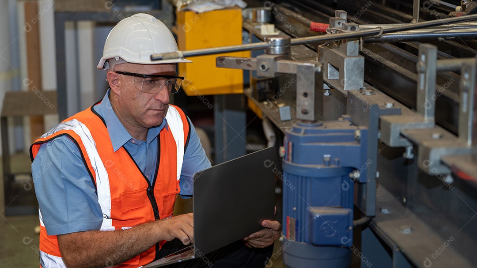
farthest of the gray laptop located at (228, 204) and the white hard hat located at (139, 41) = the white hard hat
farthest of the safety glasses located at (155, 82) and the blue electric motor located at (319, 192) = the safety glasses
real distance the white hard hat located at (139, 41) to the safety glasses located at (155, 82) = 13.0 cm
